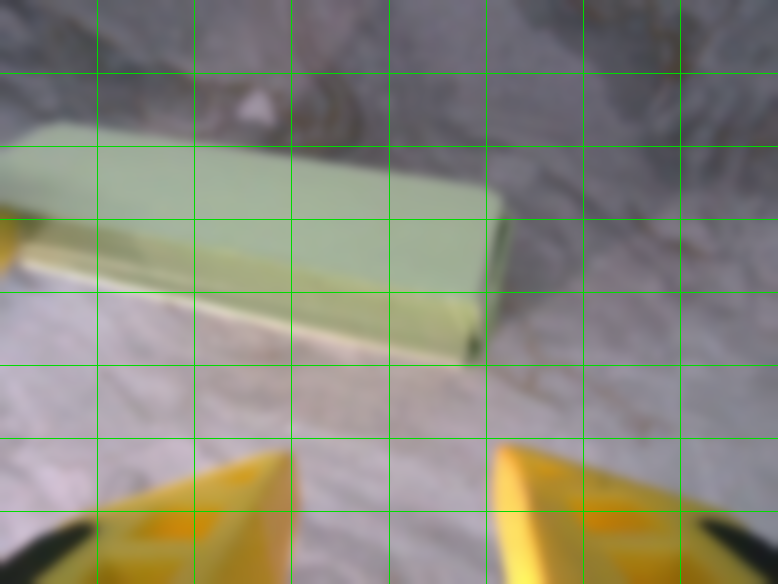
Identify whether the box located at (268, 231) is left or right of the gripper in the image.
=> left
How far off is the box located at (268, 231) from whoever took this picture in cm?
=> 13 cm
